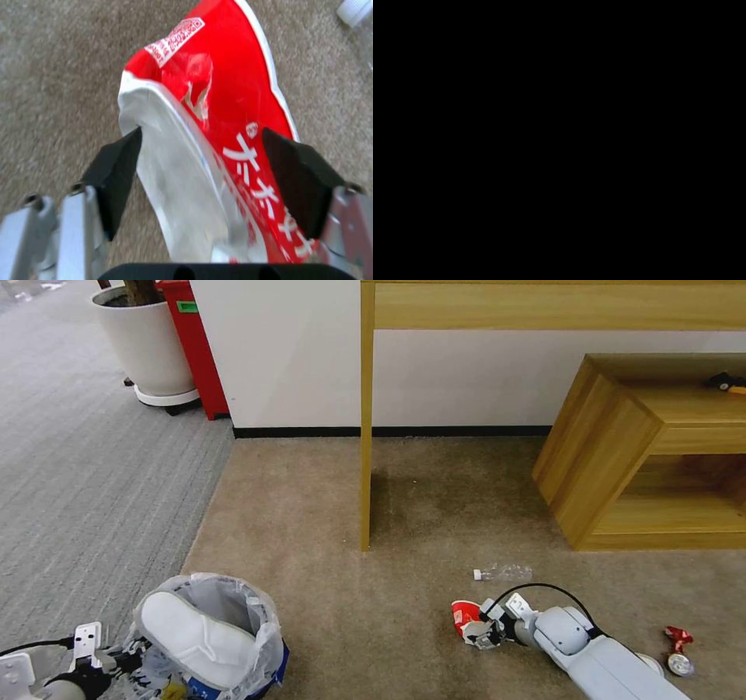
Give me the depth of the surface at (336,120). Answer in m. Roughly 0.157 m.
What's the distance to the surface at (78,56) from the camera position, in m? Roughly 0.131 m.
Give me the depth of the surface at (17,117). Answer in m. Roughly 0.124 m.
